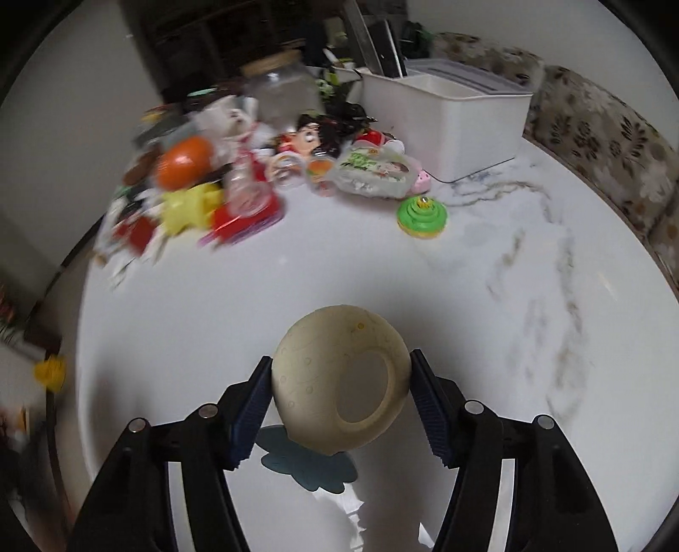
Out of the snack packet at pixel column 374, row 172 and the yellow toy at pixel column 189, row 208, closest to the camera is the snack packet.
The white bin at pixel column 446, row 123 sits 0.190 m from the camera.
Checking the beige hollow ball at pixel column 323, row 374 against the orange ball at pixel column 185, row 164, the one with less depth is the beige hollow ball.
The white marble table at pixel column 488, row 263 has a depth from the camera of 0.200 m.
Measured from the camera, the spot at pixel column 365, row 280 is 0.212 m away.
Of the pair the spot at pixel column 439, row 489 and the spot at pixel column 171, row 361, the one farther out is the spot at pixel column 171, row 361.
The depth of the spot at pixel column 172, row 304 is 0.239 m.
